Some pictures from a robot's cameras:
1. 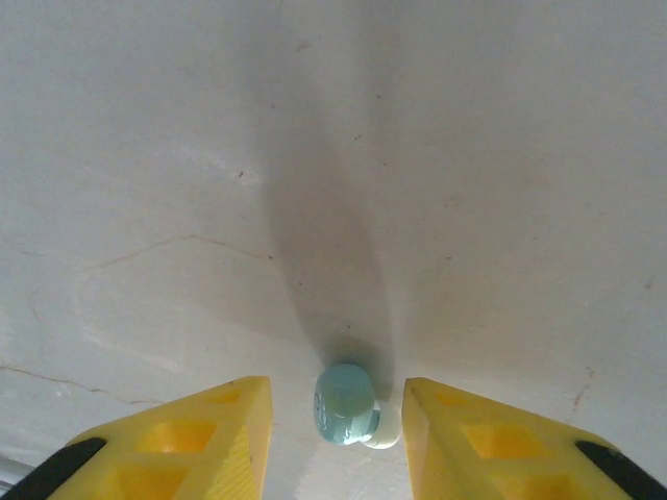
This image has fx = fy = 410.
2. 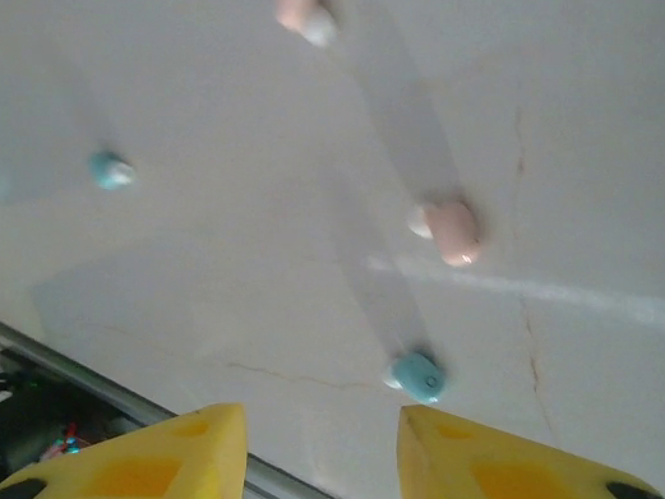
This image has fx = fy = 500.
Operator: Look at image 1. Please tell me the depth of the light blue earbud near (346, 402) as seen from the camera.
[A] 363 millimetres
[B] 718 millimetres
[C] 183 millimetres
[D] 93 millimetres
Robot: [D] 93 millimetres
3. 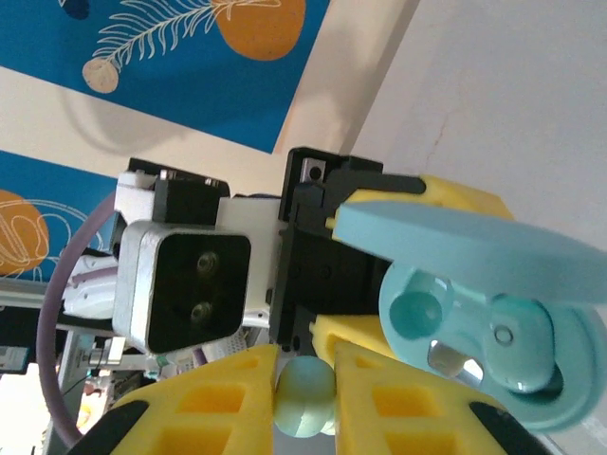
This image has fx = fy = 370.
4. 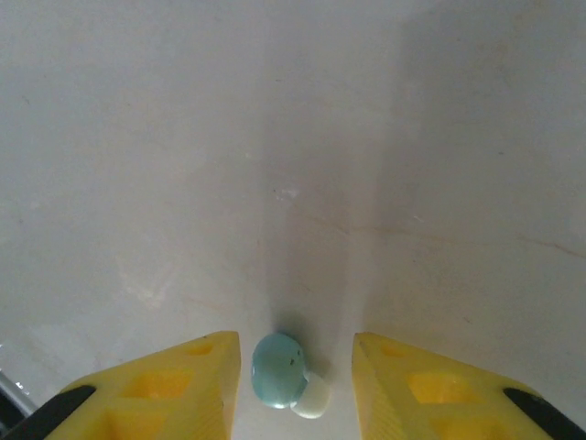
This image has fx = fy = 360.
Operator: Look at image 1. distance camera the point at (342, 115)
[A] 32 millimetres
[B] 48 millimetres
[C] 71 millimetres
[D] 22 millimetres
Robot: [C] 71 millimetres
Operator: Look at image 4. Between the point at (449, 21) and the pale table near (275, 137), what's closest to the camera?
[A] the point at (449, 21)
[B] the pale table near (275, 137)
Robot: [A] the point at (449, 21)
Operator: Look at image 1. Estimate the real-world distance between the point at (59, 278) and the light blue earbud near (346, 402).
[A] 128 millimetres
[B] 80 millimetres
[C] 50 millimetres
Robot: [B] 80 millimetres
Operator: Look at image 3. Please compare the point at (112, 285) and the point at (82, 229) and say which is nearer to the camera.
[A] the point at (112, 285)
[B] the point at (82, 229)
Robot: [B] the point at (82, 229)
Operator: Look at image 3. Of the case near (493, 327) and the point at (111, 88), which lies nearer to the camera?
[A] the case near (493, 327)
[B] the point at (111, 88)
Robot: [A] the case near (493, 327)
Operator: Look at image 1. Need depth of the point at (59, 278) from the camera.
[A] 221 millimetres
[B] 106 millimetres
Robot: [B] 106 millimetres
